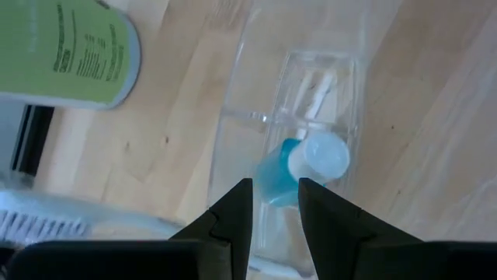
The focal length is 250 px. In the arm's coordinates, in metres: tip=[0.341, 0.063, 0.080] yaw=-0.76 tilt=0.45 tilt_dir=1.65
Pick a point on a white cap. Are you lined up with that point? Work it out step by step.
White cap: pixel (320, 156)
Where the gripper would land: (303, 161)
Offset right in the picture ≈ 0.018 m
Offset up in the picture ≈ 0.012 m
Picture right, in the arm's axes = (cos(yaw), sin(yaw)) = (cos(-0.76), sin(-0.76)) = (0.725, -0.689)
Picture up, in the arm's axes = (-sin(yaw), cos(yaw)) = (0.689, 0.725)
Move = offset right × picture right + offset up × picture up = 0.018 × (0.725, -0.689) + 0.012 × (0.689, 0.725) = (0.021, -0.004) m
Target = tip + move = (0.341, 0.063) + (0.021, -0.004) = (0.362, 0.059) m
Distance to move = √(0.021² + (-0.004)²) = 0.021 m
Lined up (within 0.02 m)? 0.021 ≥ 0.02, so no
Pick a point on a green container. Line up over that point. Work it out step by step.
Green container: pixel (70, 43)
Where the gripper would land: (303, 161)
Offset right in the picture ≈ -0.160 m
Offset up in the picture ≈ 0.087 m
Picture right, in the arm's axes = (cos(yaw), sin(yaw)) = (cos(-0.76), sin(-0.76)) = (0.725, -0.689)
Picture up, in the arm's axes = (-sin(yaw), cos(yaw)) = (0.689, 0.725)
Move = offset right × picture right + offset up × picture up = -0.160 × (0.725, -0.689) + 0.087 × (0.689, 0.725) = (-0.056, 0.173) m
Target = tip + move = (0.341, 0.063) + (-0.056, 0.173) = (0.285, 0.236) m
Distance to move = √((-0.056)² + 0.173²) = 0.182 m
Lined up already (within 0.02 m)? 0.182 ≥ 0.02, so no
